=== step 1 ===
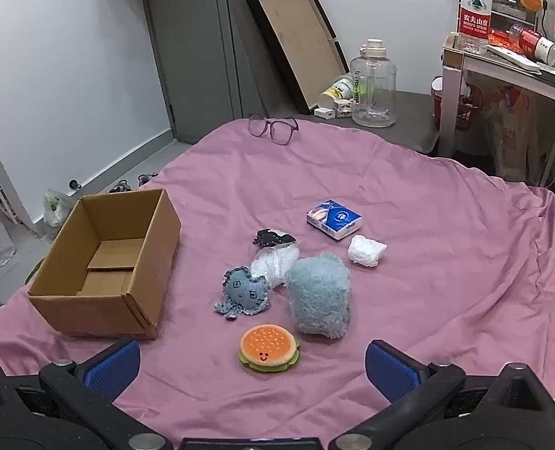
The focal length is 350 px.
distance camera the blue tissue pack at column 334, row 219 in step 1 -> approx. 51.9 centimetres
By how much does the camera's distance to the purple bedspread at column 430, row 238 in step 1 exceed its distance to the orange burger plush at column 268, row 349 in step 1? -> approx. 14.3 centimetres
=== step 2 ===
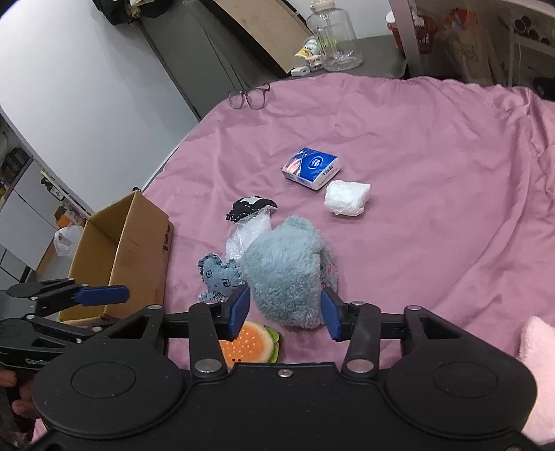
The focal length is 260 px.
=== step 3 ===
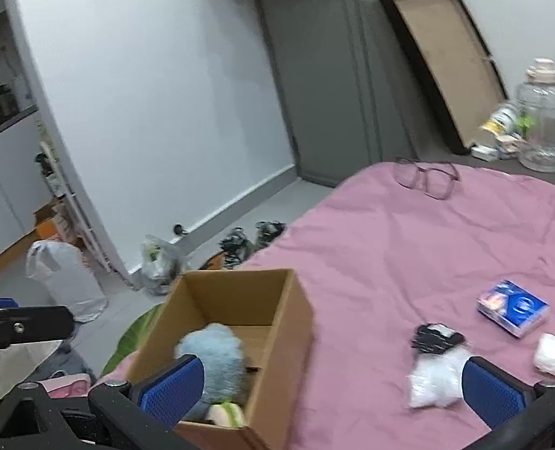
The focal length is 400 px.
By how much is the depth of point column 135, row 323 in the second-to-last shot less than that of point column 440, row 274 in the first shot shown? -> 36.2 centimetres
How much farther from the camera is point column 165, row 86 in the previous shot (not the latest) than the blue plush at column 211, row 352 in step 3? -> 94.5 centimetres
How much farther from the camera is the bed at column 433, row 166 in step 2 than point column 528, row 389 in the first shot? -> 21.0 centimetres
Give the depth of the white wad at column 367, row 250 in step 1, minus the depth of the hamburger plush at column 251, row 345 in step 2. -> 23.5 centimetres
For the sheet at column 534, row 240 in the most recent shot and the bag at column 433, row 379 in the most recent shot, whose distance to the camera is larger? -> the sheet
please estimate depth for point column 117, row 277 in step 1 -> approx. 49.2 centimetres
